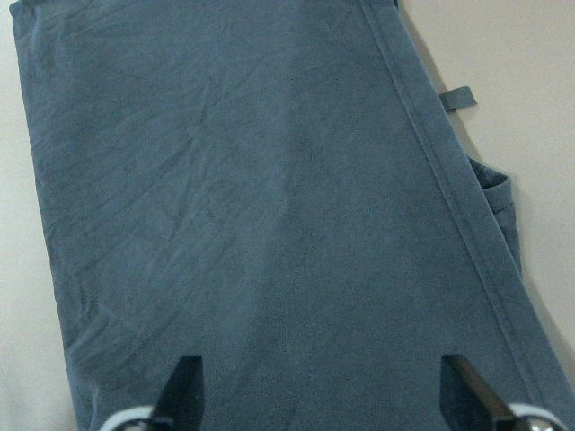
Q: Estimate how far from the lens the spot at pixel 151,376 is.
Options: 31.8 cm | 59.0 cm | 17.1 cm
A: 31.8 cm
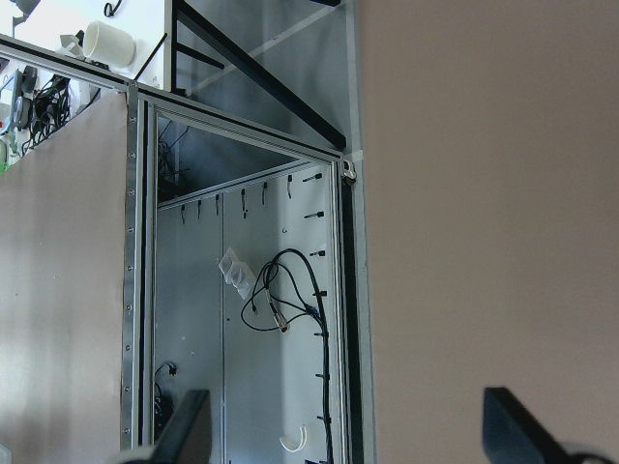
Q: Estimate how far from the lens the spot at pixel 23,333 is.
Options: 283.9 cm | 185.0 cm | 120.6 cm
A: 120.6 cm
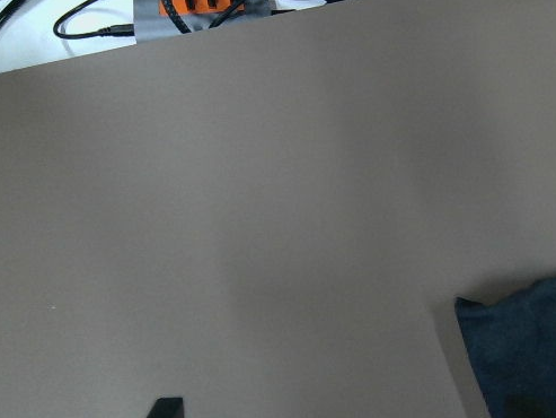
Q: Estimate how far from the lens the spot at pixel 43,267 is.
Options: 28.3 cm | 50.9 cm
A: 28.3 cm
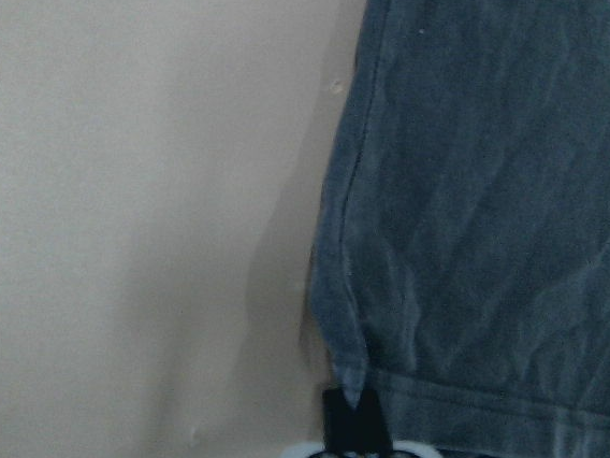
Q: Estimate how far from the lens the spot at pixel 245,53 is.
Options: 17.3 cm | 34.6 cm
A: 17.3 cm
